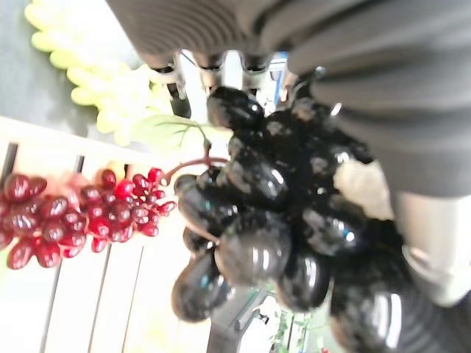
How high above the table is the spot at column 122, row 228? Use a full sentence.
Measured up from the table, the spot at column 122, row 228 is at 7.3 centimetres.
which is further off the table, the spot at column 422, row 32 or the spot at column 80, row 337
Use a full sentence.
The one that's higher is the spot at column 422, row 32.
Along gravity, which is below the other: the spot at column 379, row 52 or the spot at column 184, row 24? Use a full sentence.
Of the spot at column 379, row 52 and the spot at column 184, row 24, the spot at column 184, row 24 is lower.
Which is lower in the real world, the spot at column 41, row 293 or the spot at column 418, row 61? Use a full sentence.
Of the spot at column 41, row 293 and the spot at column 418, row 61, the spot at column 41, row 293 is lower.
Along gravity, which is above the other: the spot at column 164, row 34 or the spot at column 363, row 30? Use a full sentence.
Of the spot at column 164, row 34 and the spot at column 363, row 30, the spot at column 363, row 30 is higher.
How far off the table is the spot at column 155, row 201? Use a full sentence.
The spot at column 155, row 201 is 6.4 centimetres above the table.
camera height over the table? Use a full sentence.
The lens's height over the table is 31.1 centimetres.
